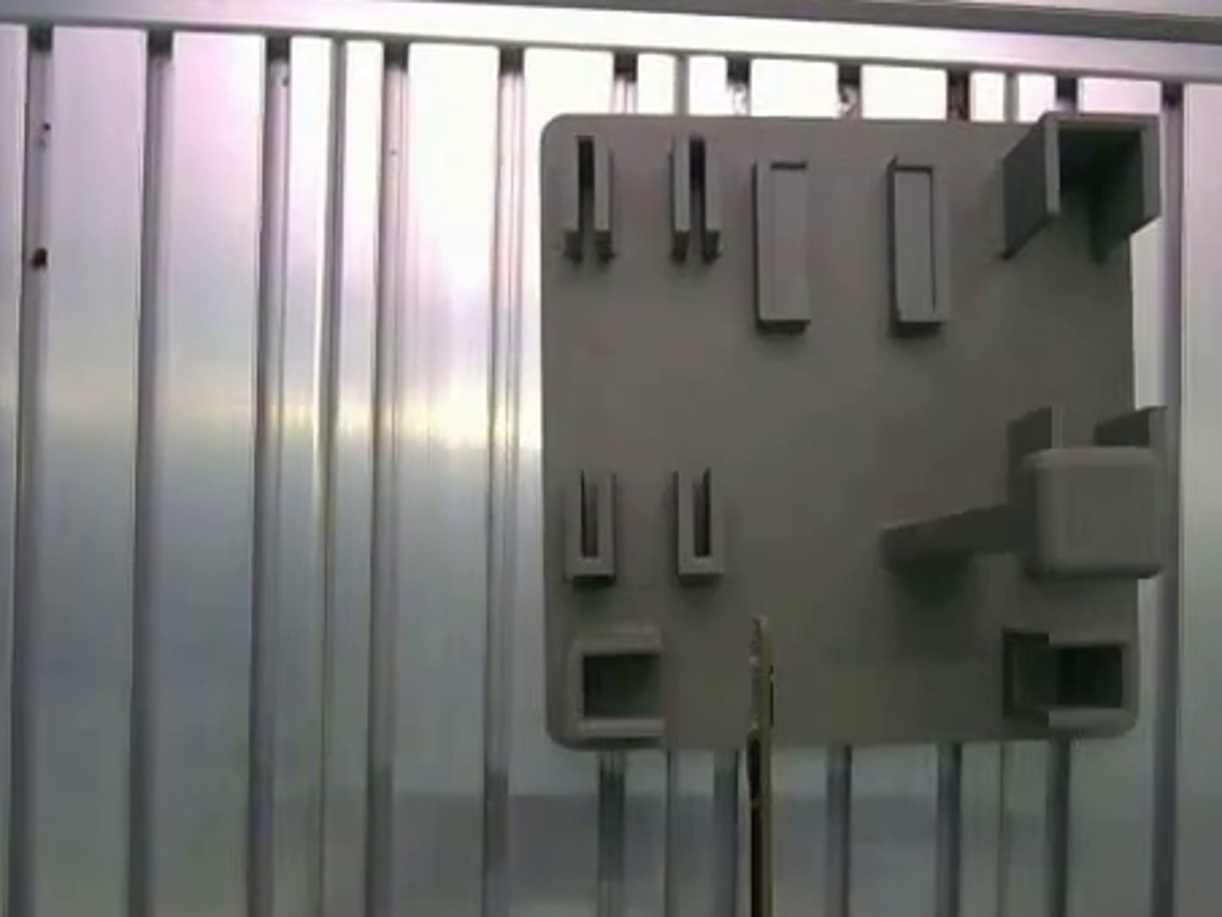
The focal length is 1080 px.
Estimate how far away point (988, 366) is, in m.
0.373
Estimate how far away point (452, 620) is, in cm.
36.8
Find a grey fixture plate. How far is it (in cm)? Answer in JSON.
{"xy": [807, 315], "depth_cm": 35.9}
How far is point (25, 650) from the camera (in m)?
0.358
